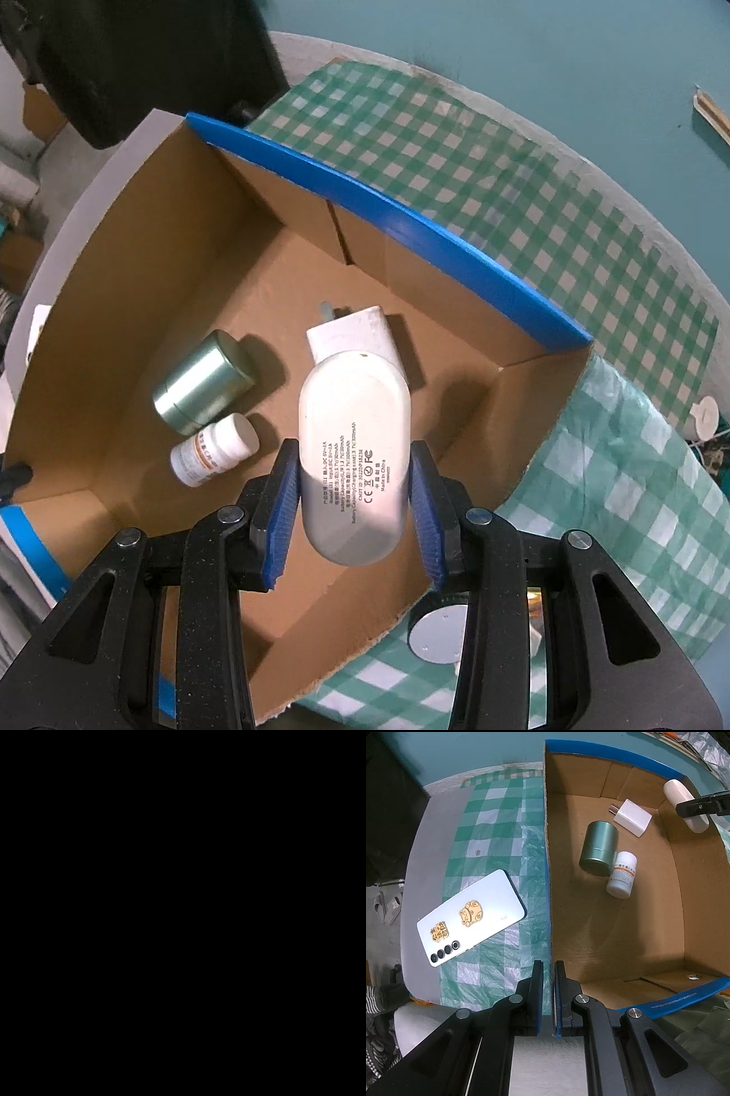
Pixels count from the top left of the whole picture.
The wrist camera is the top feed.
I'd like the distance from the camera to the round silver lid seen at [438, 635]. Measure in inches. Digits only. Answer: 7
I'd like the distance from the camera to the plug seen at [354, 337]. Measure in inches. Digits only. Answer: 8
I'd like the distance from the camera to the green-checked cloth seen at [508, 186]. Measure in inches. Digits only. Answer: 22
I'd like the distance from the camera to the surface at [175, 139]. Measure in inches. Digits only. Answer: 5
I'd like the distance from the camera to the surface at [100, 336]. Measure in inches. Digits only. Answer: 7
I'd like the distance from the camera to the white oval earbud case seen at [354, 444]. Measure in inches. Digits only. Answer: 4
